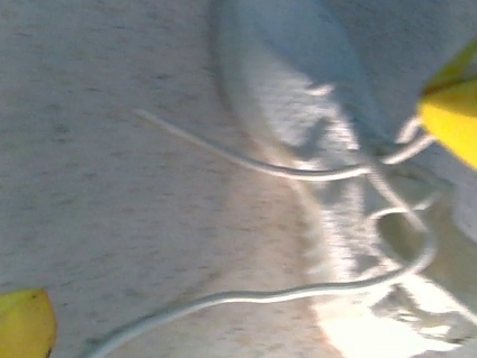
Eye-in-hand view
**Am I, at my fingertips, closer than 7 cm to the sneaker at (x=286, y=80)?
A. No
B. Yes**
A

